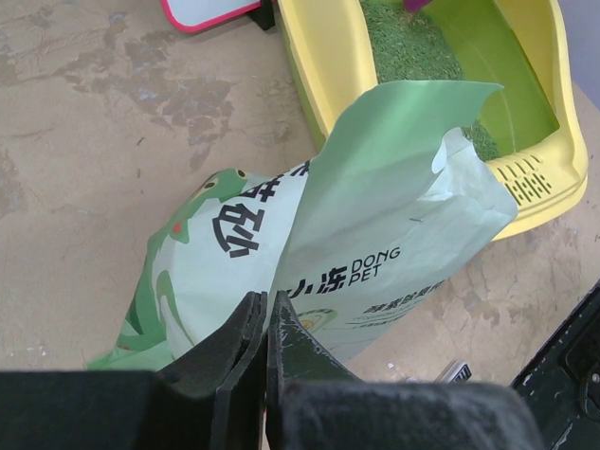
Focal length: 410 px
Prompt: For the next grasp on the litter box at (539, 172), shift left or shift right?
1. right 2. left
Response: 1

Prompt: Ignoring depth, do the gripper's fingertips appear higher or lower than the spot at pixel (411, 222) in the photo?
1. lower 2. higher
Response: 1

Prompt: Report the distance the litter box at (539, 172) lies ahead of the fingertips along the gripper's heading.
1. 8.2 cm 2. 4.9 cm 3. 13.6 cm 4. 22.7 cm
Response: 4

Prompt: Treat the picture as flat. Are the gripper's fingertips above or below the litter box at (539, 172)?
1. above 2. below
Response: 2

